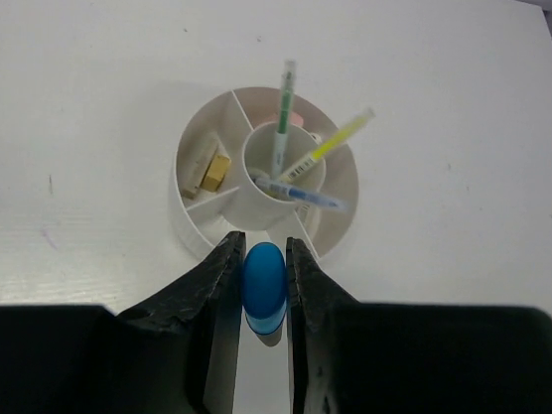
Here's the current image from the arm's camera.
the spot at (447, 133) compared to the spot at (345, 270), nearer:
the spot at (345, 270)
the spot at (318, 30) compared to the spot at (143, 152), nearer:
the spot at (143, 152)
the spot at (511, 169) compared to the spot at (531, 35), nearer:
the spot at (511, 169)
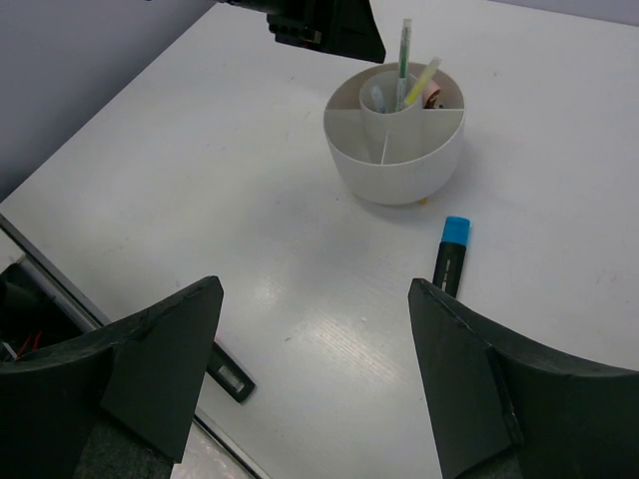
the spot at (161, 152) compared to the spot at (214, 301), nearer:
the spot at (214, 301)
the spot at (343, 371) compared to the spot at (343, 132), nearer:
the spot at (343, 371)
the spot at (203, 266) compared to the spot at (516, 292), nearer:
the spot at (516, 292)
